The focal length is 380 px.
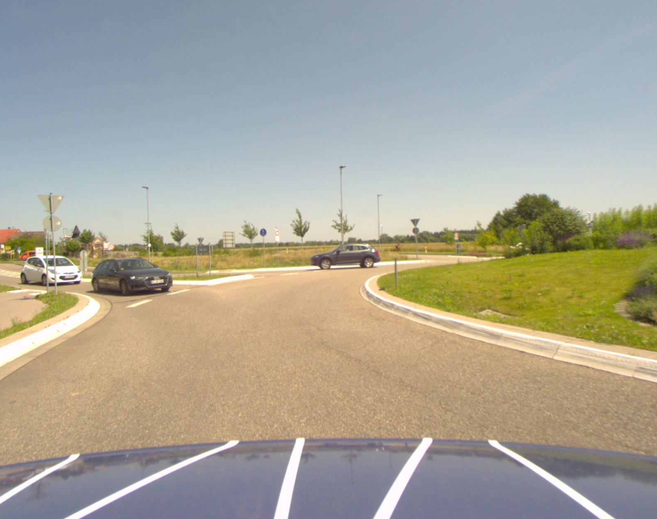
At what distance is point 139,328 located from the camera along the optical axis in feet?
26.8

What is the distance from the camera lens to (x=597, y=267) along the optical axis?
10.6 m

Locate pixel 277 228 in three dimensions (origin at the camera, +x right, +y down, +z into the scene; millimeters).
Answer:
(-4076, -2376, 28833)

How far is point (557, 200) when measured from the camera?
75.0 m

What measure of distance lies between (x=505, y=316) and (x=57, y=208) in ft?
49.2

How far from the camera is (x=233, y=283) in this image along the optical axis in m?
18.0

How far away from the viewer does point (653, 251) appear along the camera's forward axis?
41.0 feet

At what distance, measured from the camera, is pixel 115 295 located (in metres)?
15.0

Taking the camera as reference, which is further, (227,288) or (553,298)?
(227,288)

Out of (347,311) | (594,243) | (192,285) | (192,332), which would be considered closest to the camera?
(192,332)

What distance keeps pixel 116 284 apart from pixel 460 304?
12.1 metres

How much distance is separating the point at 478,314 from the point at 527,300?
1.25m

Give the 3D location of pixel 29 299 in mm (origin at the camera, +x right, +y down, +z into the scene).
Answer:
(-12453, 1635, 14677)

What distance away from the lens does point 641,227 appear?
14.5 m

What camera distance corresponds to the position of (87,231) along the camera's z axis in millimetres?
70793

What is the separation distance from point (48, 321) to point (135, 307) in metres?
2.76

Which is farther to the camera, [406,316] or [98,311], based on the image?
[98,311]

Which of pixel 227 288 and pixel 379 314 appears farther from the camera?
pixel 227 288

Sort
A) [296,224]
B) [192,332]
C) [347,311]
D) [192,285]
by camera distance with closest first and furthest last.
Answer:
[192,332]
[347,311]
[192,285]
[296,224]

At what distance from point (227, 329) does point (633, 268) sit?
9.99 metres

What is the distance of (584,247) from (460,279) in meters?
5.31

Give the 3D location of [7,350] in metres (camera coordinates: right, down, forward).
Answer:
(-5.47, 1.55, 6.00)

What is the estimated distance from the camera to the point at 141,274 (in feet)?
45.2
